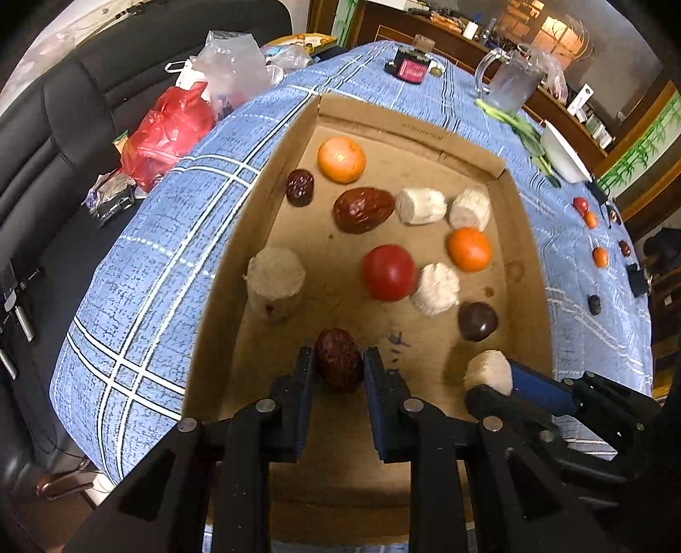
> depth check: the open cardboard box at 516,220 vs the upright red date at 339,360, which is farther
The open cardboard box
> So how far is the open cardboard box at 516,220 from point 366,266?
16.6 cm
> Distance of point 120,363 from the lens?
9.9 cm
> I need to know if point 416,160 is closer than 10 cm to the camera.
No
